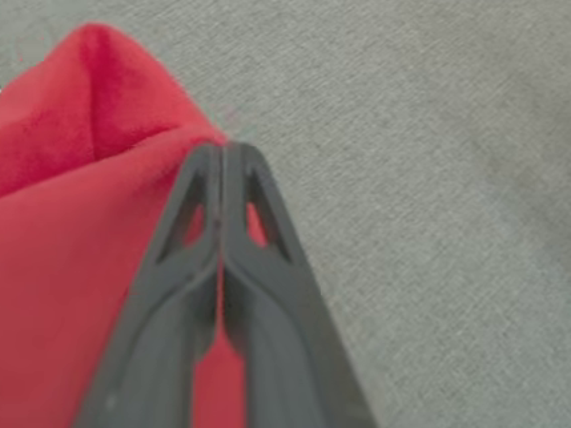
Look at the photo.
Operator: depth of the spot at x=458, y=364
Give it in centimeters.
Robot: 27.9 cm, roughly.
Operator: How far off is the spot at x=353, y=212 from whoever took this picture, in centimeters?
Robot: Close to 28.1 cm.
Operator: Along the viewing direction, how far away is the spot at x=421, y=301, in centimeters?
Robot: The camera is 28.0 cm from the spot at x=421, y=301.
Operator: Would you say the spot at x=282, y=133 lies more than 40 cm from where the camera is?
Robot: no
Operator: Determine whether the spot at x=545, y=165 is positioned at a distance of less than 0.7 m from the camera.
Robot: yes
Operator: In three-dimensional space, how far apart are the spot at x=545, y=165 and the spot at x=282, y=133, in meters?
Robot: It comes to 0.134 m.
